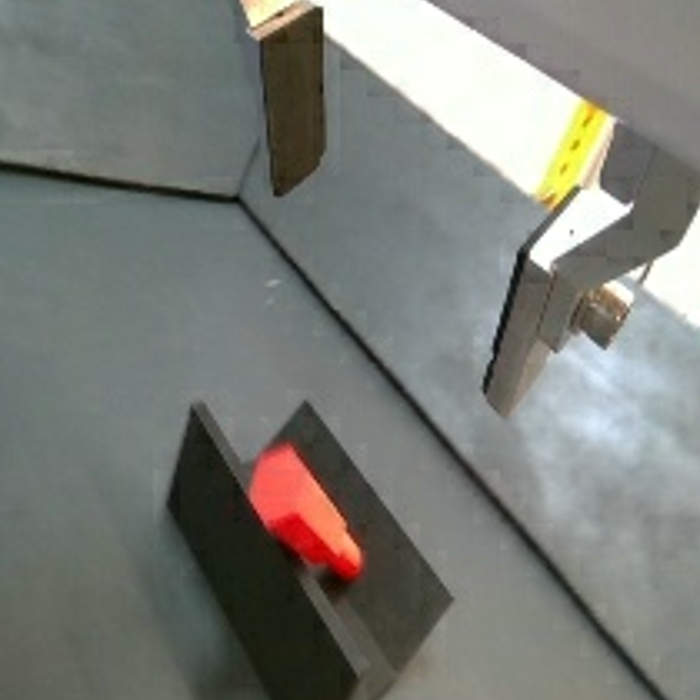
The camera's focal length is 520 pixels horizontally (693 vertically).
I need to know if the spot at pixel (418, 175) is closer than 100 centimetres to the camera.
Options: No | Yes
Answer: Yes
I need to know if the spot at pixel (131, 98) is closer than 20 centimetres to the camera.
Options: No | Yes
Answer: No
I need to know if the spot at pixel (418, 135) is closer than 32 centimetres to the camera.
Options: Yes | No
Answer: No
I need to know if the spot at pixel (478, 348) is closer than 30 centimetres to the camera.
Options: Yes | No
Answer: No
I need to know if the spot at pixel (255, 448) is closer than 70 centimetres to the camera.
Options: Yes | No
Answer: Yes
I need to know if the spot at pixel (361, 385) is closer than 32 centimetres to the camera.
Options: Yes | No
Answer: No
